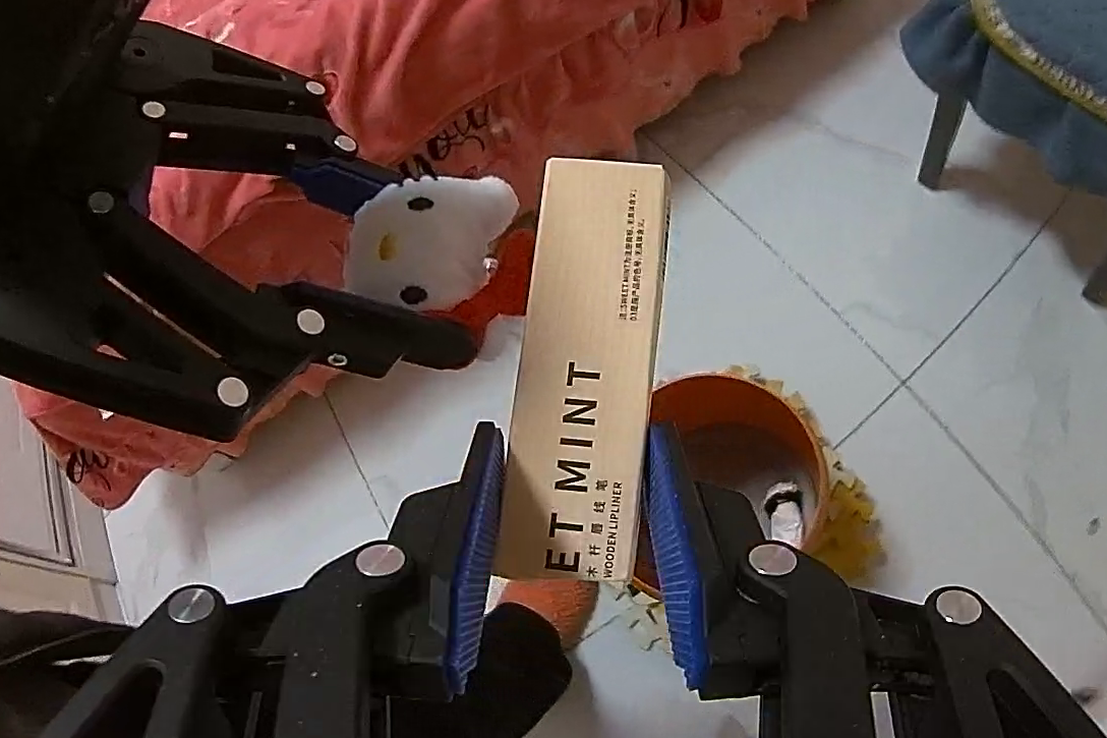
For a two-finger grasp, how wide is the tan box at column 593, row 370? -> 25mm
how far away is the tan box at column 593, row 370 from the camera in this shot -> 115mm
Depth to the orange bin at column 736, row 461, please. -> 744mm
